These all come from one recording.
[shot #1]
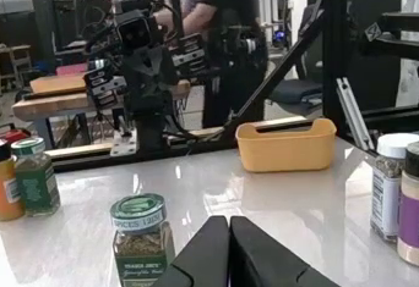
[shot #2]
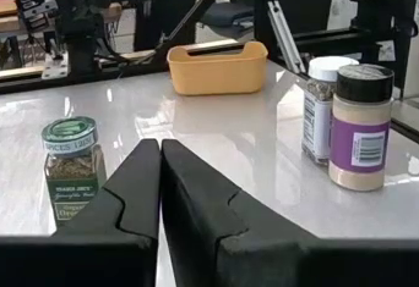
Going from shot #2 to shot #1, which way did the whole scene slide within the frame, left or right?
right
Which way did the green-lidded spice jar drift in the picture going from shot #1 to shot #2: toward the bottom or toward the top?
toward the top
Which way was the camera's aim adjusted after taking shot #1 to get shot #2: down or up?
down
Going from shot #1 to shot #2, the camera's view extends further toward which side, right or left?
right
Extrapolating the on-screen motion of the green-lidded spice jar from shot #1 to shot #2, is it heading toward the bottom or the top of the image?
the top
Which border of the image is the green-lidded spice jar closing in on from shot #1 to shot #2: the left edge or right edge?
left edge
